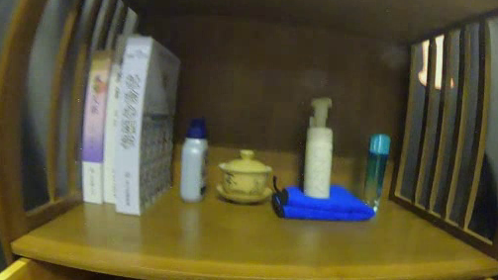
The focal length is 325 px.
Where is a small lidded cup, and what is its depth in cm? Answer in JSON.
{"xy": [245, 177], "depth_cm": 46.1}
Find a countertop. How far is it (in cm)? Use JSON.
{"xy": [241, 252], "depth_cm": 30.8}
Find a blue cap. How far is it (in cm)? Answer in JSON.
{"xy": [197, 130], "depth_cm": 44.0}
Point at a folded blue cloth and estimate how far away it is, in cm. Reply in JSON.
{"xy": [323, 205], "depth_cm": 44.5}
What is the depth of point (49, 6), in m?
0.239
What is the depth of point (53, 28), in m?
0.260
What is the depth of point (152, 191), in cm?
42.7
